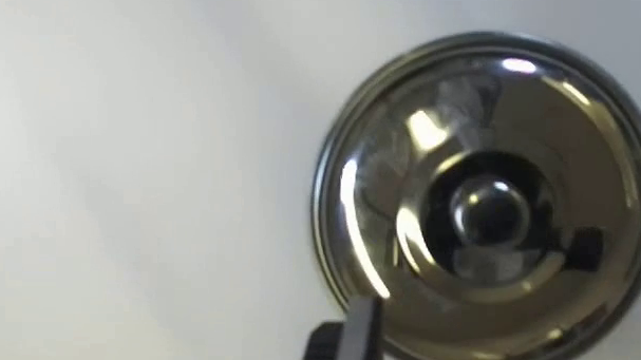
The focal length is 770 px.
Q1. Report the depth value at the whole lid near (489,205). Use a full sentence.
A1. The z-distance from the camera to the whole lid near (489,205) is 197 mm.

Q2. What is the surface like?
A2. It is a plain, smooth, whitish surface.

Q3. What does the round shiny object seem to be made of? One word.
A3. Metal

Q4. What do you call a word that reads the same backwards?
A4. A palindrome

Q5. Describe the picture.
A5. A shiny round lid with a knob in the middle is seen from above on a pale surface, with part of a dark gripper at the bottom edge.

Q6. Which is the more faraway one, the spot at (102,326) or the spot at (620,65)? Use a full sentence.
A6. Between the spot at (102,326) and the spot at (620,65), the object deeper in the scene is the spot at (102,326).

